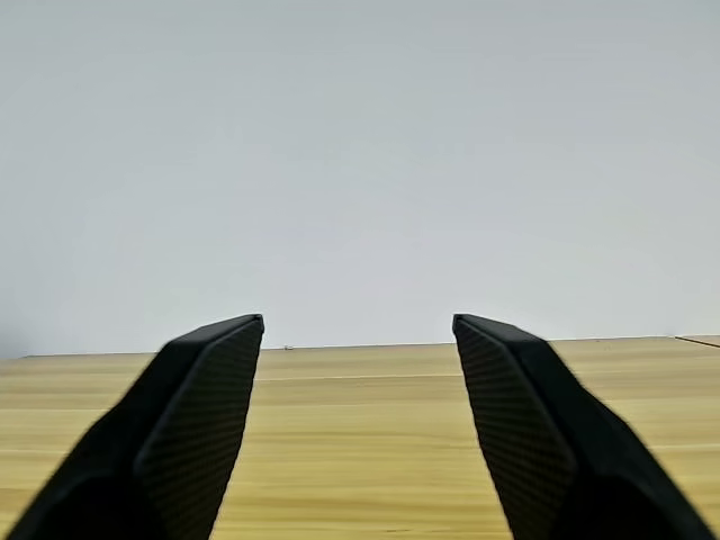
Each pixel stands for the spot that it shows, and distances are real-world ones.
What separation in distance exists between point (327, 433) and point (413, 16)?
69.7cm

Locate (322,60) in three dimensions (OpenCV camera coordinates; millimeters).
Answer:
(-69, -425, 628)

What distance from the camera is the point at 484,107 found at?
62.4 centimetres

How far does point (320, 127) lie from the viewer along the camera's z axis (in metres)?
0.650

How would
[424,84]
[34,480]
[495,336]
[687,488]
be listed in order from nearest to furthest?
[495,336] → [687,488] → [34,480] → [424,84]

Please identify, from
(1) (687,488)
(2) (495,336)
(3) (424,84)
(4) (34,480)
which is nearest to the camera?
(2) (495,336)

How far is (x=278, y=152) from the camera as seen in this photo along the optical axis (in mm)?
664

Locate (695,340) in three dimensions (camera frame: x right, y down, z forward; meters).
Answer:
(0.661, 0.096, 0.665)

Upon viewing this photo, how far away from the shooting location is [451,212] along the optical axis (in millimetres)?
660

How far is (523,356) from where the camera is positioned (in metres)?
0.069

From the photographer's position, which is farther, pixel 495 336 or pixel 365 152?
pixel 365 152

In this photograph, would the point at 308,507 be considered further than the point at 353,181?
No

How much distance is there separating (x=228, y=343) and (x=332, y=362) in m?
0.624

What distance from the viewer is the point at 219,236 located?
703mm

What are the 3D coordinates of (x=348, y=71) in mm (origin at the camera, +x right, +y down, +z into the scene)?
(-22, -404, 628)

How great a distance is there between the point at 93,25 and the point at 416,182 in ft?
2.280

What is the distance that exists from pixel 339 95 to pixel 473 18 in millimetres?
265

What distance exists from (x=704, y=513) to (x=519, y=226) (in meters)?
0.516

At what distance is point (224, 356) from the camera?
0.078 metres

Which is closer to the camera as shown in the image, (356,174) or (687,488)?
(687,488)

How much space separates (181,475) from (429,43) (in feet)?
2.438

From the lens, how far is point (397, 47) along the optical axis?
2.018ft

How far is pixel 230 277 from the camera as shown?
717 millimetres
